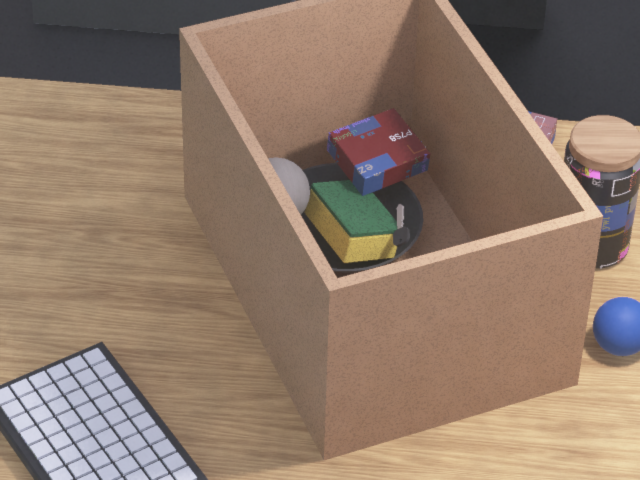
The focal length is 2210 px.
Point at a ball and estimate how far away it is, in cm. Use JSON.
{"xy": [618, 326], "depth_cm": 208.1}
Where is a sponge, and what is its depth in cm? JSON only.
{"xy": [351, 221], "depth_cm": 214.6}
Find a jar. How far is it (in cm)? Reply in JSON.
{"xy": [608, 178], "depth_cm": 211.4}
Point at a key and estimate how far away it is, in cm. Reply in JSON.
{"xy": [401, 231], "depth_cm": 214.5}
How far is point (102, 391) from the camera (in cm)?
205.0
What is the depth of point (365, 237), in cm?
214.0
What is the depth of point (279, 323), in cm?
204.3
